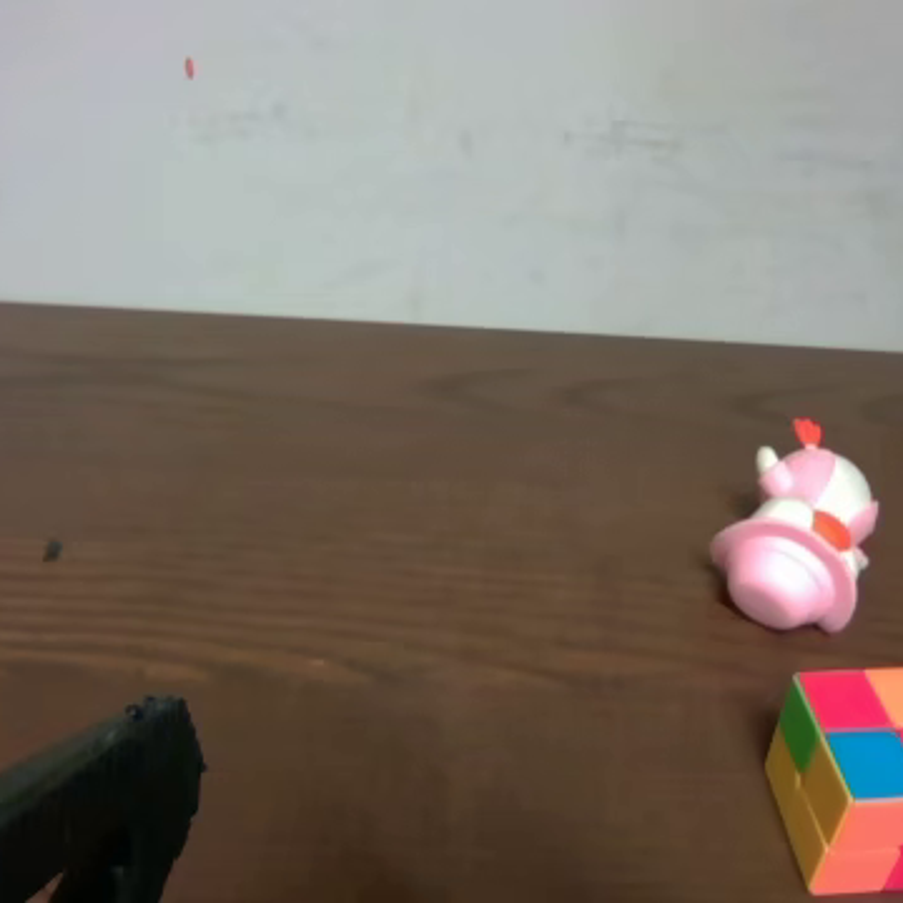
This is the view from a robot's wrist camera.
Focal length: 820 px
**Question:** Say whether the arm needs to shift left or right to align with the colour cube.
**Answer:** right

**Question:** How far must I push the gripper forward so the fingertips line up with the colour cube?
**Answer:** 10.9 centimetres

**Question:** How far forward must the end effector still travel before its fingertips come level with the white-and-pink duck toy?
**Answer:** 21.6 centimetres

